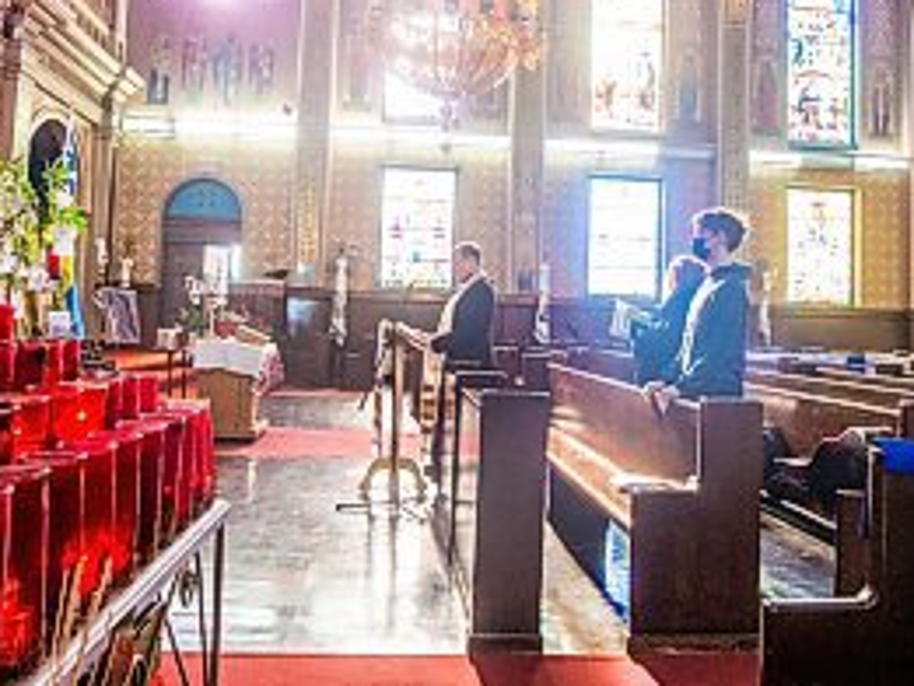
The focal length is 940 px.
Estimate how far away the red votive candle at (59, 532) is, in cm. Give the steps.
Edge pixels: (42, 454), (58, 613)
Real size ≈ 19.4 cm
Apparent size = √((58 - 42)² + (613 - 454)²) = 160 px
Distance from the camera = focal length · real size / apparent size = 940 · 19.4 / 160 = 114.0 cm
